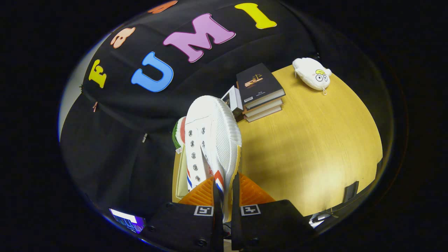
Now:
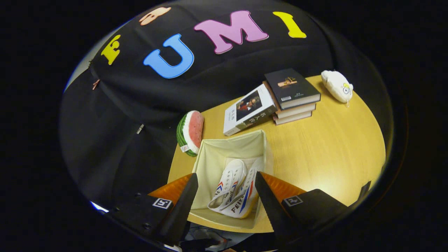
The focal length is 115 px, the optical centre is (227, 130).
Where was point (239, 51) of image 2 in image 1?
[211, 55]
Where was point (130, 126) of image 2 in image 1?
[135, 137]
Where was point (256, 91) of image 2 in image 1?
[228, 93]
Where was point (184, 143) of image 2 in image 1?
[179, 146]
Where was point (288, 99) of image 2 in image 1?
[251, 100]
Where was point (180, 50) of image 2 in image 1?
[159, 66]
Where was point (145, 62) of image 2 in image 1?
[133, 81]
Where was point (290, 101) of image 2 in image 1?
[253, 101]
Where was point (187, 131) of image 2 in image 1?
[179, 136]
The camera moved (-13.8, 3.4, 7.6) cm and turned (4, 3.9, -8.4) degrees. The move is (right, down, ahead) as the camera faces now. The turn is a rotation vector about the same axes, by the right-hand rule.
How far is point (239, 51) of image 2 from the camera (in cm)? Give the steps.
Same point in image 1: (211, 55)
Lens distortion: too large to triangulate
Depth: about 51.9 cm
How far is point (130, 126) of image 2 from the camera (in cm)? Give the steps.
Same point in image 1: (135, 137)
Lens distortion: too large to triangulate
Depth: about 74.0 cm
